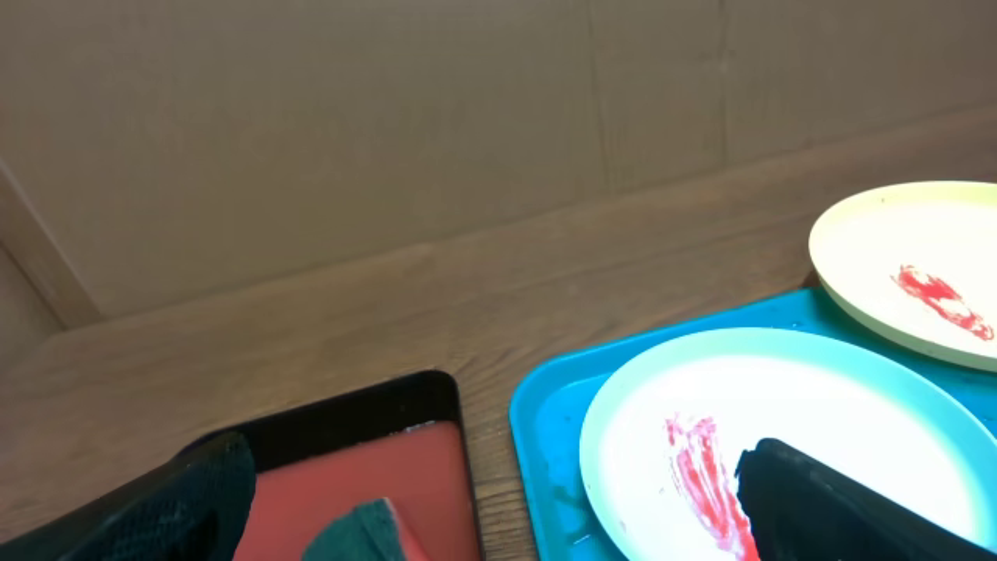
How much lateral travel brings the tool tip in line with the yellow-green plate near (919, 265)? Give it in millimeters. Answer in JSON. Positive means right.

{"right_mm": 294}

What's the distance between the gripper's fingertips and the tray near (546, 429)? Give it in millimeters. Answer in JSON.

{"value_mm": 231}

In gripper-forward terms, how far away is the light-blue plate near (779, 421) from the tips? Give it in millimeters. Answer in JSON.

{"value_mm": 149}

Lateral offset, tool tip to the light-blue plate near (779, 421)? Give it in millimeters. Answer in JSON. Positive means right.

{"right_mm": 158}

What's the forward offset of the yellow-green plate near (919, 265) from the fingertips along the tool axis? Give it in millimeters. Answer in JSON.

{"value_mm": 250}

